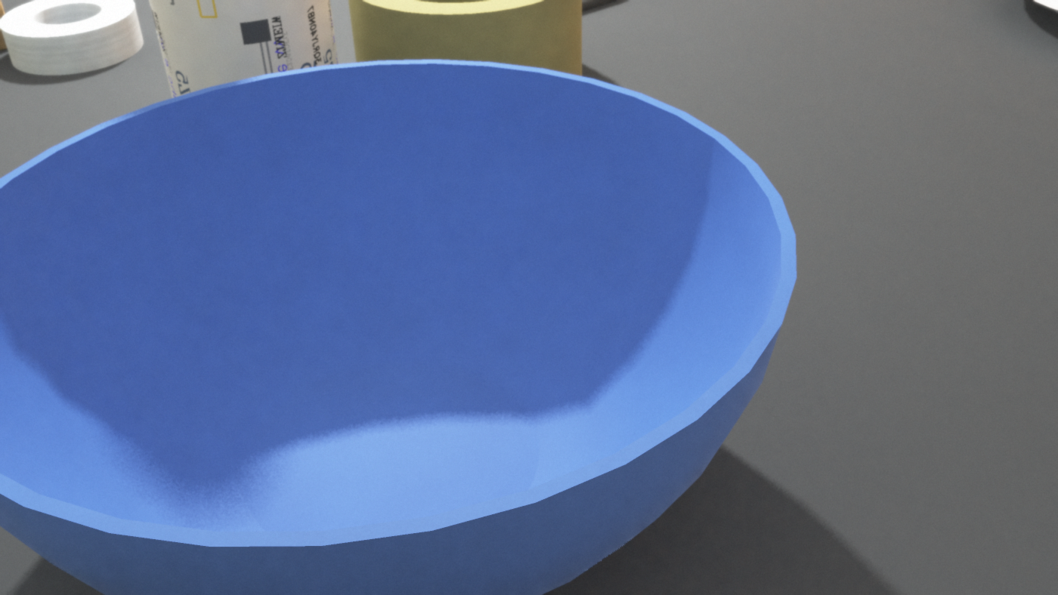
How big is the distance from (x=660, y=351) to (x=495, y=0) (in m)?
0.21

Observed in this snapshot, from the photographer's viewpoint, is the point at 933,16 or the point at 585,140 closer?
the point at 585,140

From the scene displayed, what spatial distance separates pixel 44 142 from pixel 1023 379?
1.248 ft

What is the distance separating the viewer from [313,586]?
0.16 m

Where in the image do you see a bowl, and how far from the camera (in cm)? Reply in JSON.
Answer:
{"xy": [376, 331], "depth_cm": 31.2}

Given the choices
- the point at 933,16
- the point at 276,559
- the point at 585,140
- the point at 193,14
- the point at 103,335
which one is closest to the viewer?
the point at 276,559

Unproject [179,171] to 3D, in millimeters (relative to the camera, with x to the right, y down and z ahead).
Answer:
(-98, -35, 298)

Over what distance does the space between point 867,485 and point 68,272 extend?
0.21m

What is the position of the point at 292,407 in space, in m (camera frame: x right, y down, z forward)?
(-0.065, 0.030, 0.290)

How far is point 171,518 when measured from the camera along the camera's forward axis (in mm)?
248

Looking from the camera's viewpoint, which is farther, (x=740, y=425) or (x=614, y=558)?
(x=740, y=425)

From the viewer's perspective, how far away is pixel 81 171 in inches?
10.84

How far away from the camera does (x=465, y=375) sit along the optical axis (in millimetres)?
299

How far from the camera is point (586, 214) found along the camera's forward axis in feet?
0.99

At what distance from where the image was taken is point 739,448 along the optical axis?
27.7 cm

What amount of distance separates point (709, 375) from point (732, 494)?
0.119 feet

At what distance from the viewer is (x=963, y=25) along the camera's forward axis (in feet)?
1.71

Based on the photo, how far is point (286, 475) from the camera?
0.878ft
